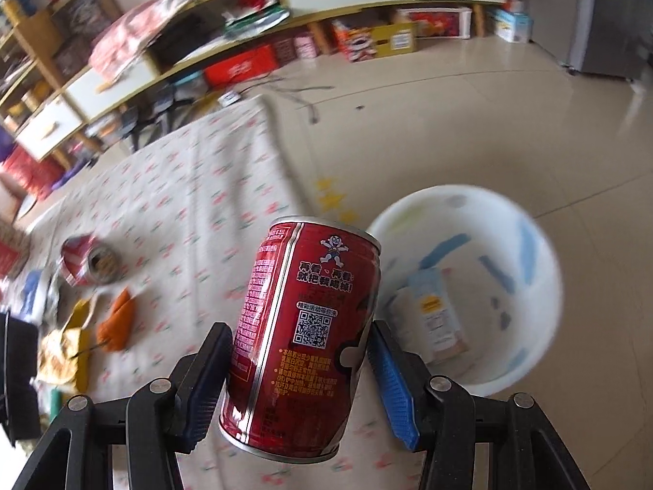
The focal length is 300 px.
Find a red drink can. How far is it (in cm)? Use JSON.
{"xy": [307, 309], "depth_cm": 9.1}
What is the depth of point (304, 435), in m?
0.083
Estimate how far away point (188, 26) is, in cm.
82.8
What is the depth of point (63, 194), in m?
1.106
